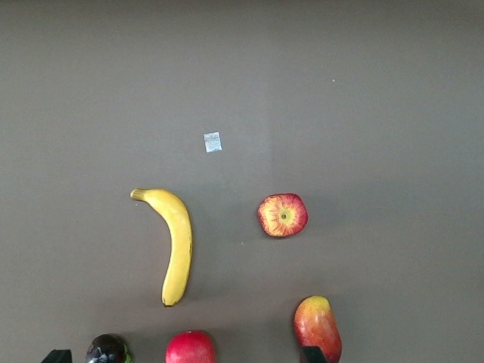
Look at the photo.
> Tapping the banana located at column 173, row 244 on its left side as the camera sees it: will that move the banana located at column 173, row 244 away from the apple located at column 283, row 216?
no
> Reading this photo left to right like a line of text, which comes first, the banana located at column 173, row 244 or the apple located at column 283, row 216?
the banana
